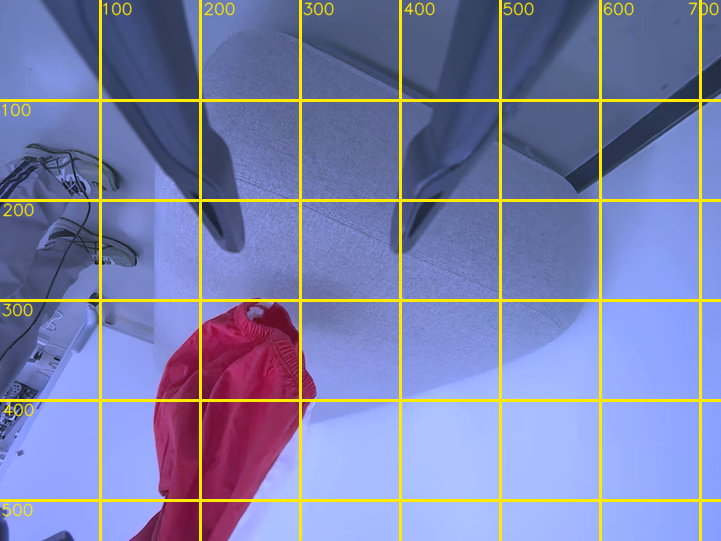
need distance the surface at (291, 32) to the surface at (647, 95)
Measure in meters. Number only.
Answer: 0.511
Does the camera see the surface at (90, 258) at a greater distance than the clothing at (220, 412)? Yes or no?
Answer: yes
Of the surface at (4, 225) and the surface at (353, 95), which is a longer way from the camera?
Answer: surface at (4, 225)
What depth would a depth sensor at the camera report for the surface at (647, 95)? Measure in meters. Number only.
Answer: 0.513
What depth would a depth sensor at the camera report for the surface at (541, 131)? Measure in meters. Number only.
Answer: 0.583
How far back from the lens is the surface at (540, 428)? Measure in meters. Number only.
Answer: 0.509
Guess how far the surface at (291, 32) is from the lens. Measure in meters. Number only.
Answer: 0.515
